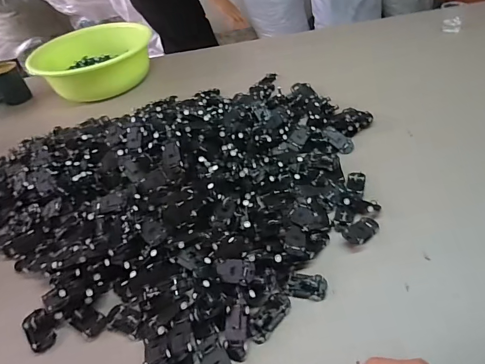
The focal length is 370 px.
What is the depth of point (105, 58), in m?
1.019
